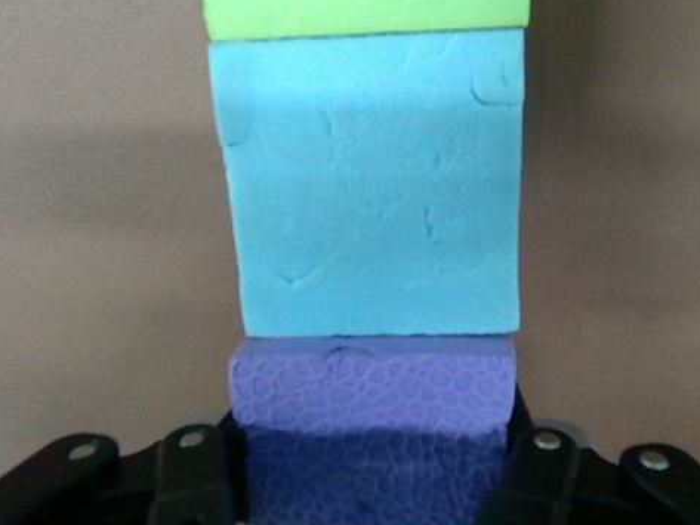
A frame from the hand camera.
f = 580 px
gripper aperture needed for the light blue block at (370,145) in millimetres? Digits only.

52

